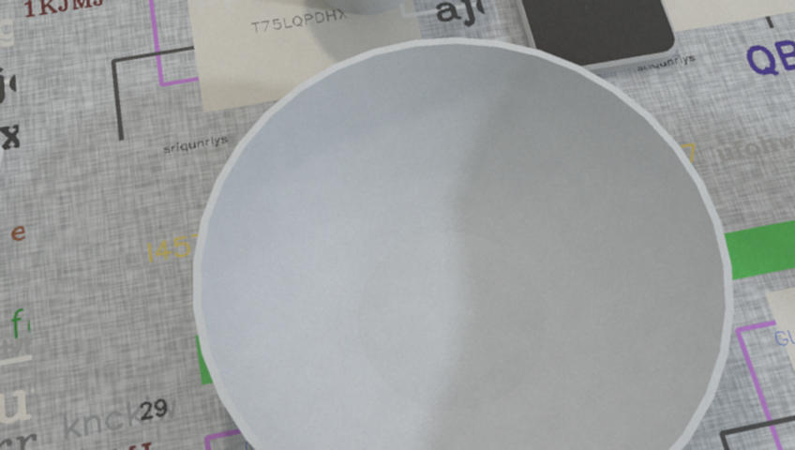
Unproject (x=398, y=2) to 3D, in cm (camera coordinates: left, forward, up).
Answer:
(-0.1, 46.2, 10.9)

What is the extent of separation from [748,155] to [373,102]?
0.587ft

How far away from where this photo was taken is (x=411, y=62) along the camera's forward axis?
38.1 cm

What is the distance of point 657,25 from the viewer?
45.2cm

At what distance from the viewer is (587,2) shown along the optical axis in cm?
45.7

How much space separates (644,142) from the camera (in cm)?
37.0

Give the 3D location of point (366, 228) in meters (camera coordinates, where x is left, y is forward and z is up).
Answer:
(0.014, 0.410, -0.001)

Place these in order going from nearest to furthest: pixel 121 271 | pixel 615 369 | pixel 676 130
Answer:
pixel 615 369 → pixel 121 271 → pixel 676 130

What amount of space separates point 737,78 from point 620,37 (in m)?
0.060

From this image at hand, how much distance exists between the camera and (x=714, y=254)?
34.5 cm

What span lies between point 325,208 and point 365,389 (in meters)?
0.078

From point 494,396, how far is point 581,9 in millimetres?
194

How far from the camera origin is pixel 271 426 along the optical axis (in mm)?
337

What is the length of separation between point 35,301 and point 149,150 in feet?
0.275

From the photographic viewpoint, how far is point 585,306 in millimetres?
395

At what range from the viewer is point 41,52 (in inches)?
17.78

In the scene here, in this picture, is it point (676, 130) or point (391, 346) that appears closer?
point (391, 346)

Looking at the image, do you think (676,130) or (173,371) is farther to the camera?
(676,130)

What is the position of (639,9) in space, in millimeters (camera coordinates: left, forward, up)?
(-118, 456, 104)

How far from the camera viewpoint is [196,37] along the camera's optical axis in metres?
0.456

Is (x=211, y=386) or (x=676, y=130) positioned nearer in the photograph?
(x=211, y=386)

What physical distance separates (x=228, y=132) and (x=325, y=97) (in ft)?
0.255

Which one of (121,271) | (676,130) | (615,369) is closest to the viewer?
(615,369)
